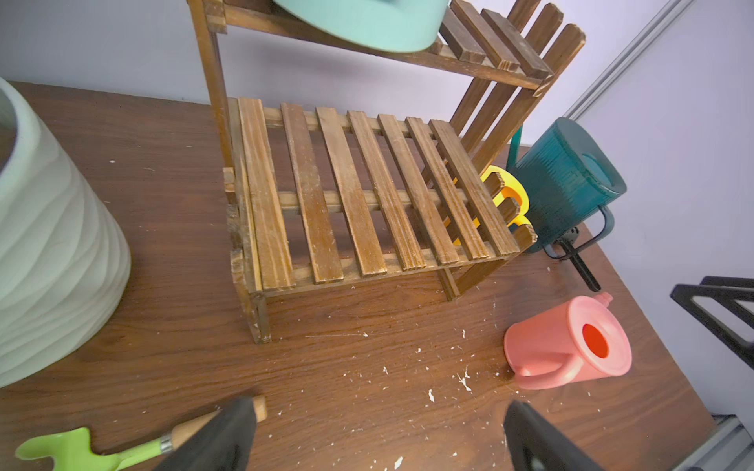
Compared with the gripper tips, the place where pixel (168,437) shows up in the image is lower.
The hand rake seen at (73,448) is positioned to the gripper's left.
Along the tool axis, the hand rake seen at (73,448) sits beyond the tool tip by 7 centimetres.
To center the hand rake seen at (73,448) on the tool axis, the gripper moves 26 centimetres left and 15 centimetres down.
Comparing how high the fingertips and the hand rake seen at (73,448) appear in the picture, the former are higher.
